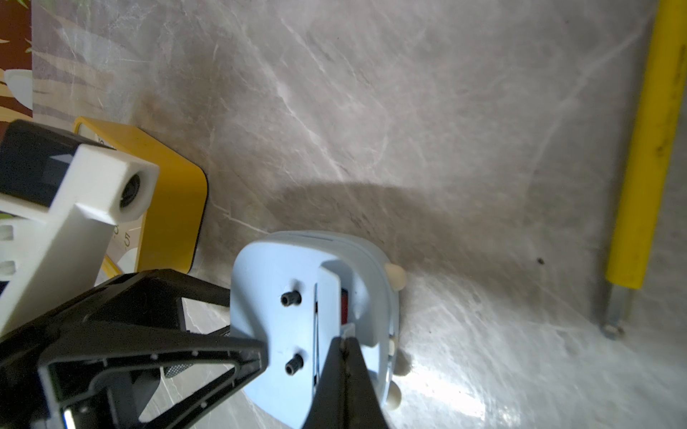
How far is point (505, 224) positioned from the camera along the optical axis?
0.110m

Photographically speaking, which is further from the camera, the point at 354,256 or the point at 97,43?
the point at 97,43

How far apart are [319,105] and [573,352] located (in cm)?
17.0

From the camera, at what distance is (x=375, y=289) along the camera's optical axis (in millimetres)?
108

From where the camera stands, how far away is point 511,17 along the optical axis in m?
0.106

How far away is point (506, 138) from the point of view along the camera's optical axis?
0.109 meters

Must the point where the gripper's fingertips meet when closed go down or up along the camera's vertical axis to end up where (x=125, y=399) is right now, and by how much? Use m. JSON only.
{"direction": "down", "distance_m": 0.026}

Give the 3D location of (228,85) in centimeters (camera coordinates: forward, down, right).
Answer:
(18.8, -9.3, -8.8)

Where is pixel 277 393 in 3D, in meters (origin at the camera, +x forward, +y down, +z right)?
(0.125, 0.087, -0.033)

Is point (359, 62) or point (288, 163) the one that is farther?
point (288, 163)

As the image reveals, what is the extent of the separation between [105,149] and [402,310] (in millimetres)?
166

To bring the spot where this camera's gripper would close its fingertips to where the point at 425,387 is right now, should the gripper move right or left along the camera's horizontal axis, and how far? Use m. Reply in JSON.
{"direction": "right", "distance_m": 0.044}

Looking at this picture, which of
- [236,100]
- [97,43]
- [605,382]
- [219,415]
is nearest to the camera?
[605,382]

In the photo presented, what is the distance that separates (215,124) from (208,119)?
10mm

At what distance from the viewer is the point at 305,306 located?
0.376ft

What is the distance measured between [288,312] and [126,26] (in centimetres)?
33.4

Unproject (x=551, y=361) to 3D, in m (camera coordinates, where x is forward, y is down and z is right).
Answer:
(0.105, 0.060, 0.091)

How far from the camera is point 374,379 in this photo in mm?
106

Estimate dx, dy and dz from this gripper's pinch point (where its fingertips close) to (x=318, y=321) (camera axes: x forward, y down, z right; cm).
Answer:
(1.5, -0.4, -1.1)

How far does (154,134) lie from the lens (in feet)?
0.781

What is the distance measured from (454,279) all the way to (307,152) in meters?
0.110

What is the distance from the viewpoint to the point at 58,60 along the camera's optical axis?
34.2cm

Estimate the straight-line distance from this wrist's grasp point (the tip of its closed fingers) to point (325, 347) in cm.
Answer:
1.7

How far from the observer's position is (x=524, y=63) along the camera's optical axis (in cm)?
10.5

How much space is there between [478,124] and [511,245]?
0.054 m

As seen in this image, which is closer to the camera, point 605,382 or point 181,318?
point 605,382

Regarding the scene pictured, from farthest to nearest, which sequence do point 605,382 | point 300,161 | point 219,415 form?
point 219,415 → point 300,161 → point 605,382
